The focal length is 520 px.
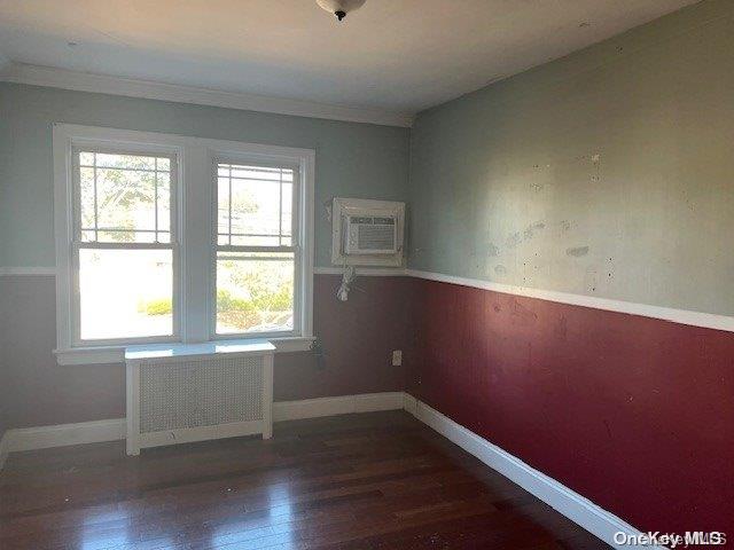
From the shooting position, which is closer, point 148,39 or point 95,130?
point 148,39

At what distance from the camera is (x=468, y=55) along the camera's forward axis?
2.79 meters

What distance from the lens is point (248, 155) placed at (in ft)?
12.4

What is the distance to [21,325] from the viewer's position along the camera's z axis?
331 centimetres

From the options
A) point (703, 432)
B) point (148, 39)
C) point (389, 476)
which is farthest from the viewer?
point (389, 476)

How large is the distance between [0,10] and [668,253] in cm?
313

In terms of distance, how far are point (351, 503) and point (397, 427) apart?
1.18 meters

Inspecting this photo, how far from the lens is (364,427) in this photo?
12.7 ft

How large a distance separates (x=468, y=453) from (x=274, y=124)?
8.86 feet

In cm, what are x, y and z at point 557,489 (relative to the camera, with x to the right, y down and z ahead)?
(103, 116, 279)

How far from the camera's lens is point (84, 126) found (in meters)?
3.32

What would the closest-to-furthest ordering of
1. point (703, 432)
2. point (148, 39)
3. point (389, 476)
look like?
point (703, 432) → point (148, 39) → point (389, 476)

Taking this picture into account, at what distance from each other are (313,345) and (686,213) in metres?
2.70

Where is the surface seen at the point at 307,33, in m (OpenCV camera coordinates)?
(-0.29, -1.18, 2.53)

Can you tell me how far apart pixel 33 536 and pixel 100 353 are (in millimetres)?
1274

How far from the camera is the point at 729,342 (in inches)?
78.5

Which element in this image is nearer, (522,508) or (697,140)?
(697,140)

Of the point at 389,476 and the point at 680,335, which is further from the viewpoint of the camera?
the point at 389,476

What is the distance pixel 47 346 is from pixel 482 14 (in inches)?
127

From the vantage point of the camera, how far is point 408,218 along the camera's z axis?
4.24m

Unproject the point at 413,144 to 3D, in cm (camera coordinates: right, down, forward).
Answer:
(38, -106, 420)

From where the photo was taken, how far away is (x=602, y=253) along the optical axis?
2514 millimetres

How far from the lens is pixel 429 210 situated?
3.97m
